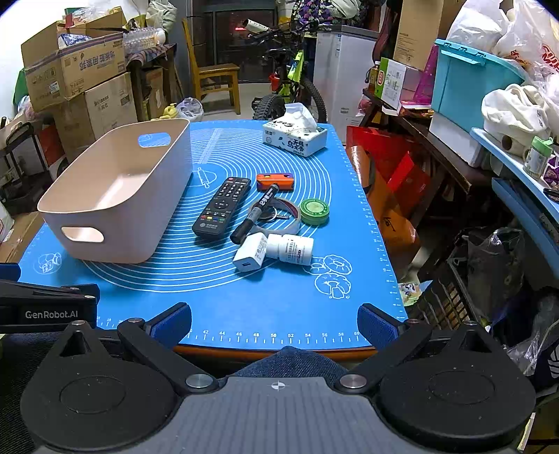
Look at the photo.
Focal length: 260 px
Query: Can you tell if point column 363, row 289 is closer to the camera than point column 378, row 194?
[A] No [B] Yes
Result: [B] Yes
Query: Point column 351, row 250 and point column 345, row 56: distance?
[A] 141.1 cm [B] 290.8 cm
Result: [A] 141.1 cm
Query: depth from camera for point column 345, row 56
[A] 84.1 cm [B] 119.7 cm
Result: [B] 119.7 cm
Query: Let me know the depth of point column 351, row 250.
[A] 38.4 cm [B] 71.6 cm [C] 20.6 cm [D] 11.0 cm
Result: [A] 38.4 cm
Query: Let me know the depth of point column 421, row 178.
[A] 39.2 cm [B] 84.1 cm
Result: [B] 84.1 cm
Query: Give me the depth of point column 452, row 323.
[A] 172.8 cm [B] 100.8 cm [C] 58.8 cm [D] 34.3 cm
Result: [C] 58.8 cm
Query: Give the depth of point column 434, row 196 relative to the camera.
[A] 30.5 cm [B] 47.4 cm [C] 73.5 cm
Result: [C] 73.5 cm
